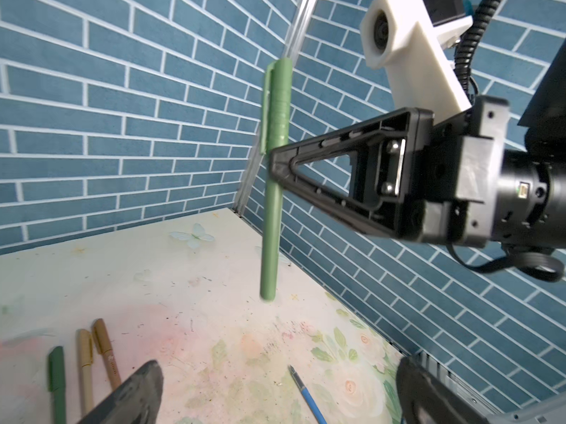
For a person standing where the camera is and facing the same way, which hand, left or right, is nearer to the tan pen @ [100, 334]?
Left

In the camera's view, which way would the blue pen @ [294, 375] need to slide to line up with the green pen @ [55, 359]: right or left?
Left

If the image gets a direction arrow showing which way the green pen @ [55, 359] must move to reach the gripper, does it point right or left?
Right

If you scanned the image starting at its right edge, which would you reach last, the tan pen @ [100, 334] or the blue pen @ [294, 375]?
The tan pen

